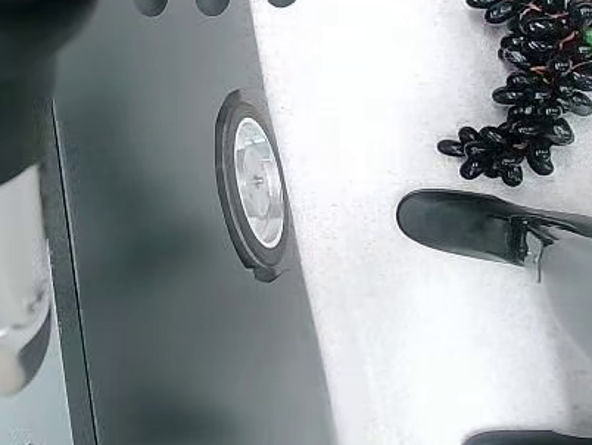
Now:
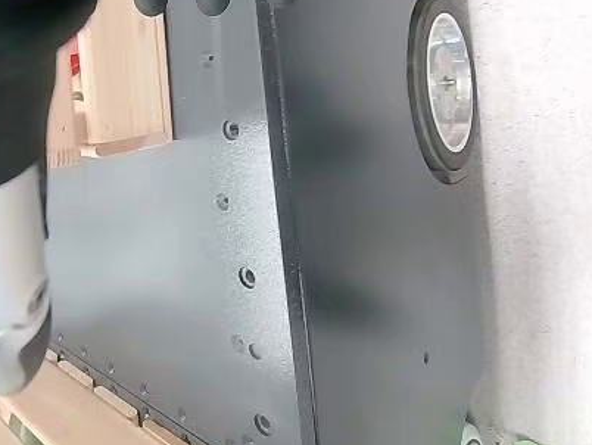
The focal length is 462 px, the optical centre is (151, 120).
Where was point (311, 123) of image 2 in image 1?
[112, 242]
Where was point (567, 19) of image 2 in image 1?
[343, 121]
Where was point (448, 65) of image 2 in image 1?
[257, 164]
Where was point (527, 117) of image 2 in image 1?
[327, 207]
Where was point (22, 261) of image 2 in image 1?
on the gripper
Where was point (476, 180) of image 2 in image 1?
[296, 272]
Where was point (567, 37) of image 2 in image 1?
[346, 136]
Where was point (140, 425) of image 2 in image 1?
out of view
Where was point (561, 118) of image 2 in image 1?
[353, 207]
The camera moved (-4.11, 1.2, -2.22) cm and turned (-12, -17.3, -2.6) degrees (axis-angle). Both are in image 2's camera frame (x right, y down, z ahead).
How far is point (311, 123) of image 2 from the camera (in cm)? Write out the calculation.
Match in image 1: (112, 242)
Lens distortion: small
Corrected for the turn = (112, 242) rotated by (12, 17.3, 2.6) degrees = (249, 145)
Shift in x = 249 - 311 = -62 px
Pixels from centre = 249 - 151 = 98 px
Depth = (focal length × move right - pixels from centre × move ahead) / shift = (462 × (-4.11) - 98 × (-2.22)) / (-62) = (-1898.82 - (-217.56)) / (-62) = -1681.26 / (-62) = 27.1 cm
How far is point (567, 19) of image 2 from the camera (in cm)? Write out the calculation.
Match in image 1: (343, 121)
Lens distortion: small
Corrected for the turn = (343, 121) rotated by (12, 17.3, 2.6) degrees = (547, 27)
Shift in x = 547 - 567 = -20 px
Pixels from centre = 547 - 151 = 396 px
Depth = (focal length × move right - pixels from centre × move ahead) / shift = (462 × (-4.11) - 396 × (-2.22)) / (-20) = (-1898.82 - (-879.12)) / (-20) = -1019.7 / (-20) = 51.0 cm
